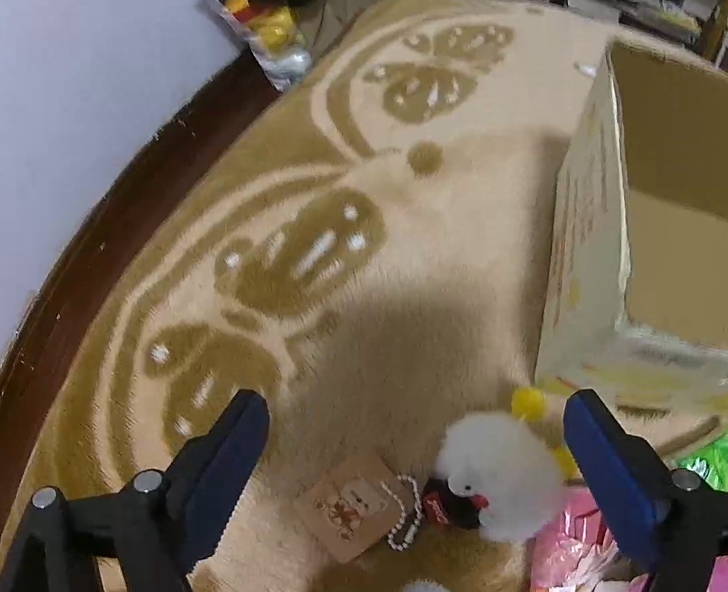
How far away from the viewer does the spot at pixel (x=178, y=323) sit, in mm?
approx. 243 mm
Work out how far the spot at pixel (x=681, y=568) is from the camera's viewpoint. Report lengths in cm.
approx. 4.0 cm
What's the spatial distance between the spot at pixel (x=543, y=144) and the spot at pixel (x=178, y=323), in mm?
approx. 270 mm
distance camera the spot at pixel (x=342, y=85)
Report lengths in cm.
approx. 34.7 cm
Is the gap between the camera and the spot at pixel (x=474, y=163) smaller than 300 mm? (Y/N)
Y
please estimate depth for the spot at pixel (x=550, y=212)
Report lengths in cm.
approx. 22.8 cm
